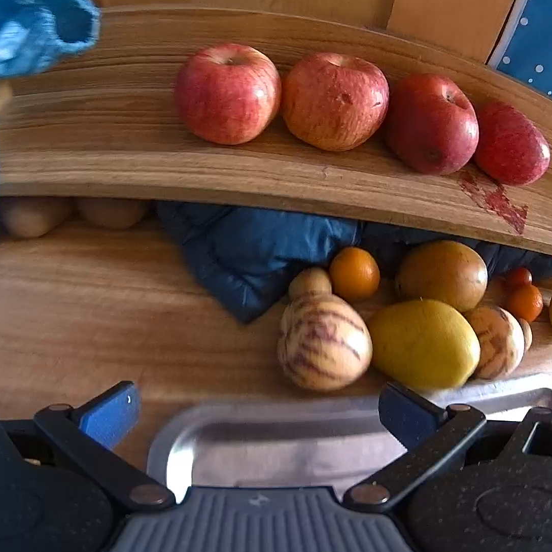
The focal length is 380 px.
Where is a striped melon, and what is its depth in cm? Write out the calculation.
Location: (322, 343)
Edge pixels: (324, 294), (324, 390)
Size in the image = 390 - 294 = 96 px
Physical size ≈ 5.1 cm
Depth = focal length × physical size / size in the image = 380 × 5.1 / 96 = 20.2 cm
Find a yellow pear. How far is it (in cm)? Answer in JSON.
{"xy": [424, 343], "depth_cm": 19.4}
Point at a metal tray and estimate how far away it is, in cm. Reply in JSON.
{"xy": [282, 442], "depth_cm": 19.6}
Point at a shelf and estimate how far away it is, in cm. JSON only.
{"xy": [155, 176], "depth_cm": 20.0}
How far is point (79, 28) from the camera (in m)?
0.171
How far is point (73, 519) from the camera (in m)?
0.049
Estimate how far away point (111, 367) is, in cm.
20.9
